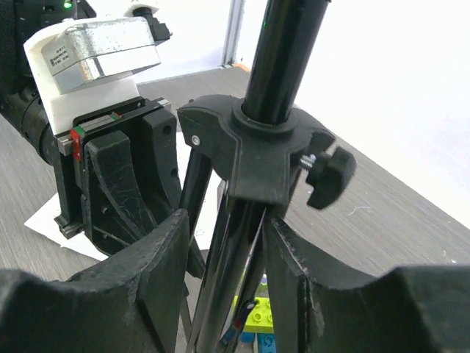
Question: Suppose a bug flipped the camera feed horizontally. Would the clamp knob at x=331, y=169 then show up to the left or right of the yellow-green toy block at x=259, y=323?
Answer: left

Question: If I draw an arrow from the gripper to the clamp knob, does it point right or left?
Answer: right

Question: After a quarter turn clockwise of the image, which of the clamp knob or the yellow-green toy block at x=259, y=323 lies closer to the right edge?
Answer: the clamp knob

